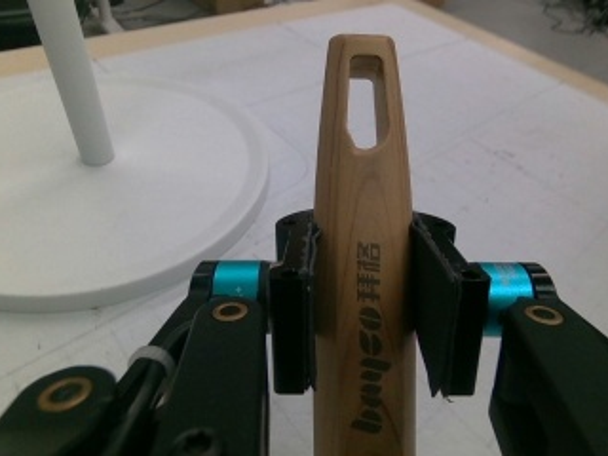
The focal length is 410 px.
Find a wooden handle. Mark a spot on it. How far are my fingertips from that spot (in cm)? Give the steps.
Where the fingertips would meet: pixel (356, 254), depth ≈ 11.4 cm
Wooden handle: pixel (363, 401), depth ≈ 7.9 cm
Forward = object depth − fingertip depth = 7.9 − 11.4 = -3.5 cm
Right of the fingertips ≈ -0.1 cm
Down from the fingertips ≈ 2.6 cm
Distance = √(forward² + right² + down²) = √((-3.5)² + (-0.1)² + 2.6²) = 4.4 cm
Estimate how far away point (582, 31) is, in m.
2.571
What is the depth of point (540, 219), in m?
0.282
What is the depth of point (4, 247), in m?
0.201
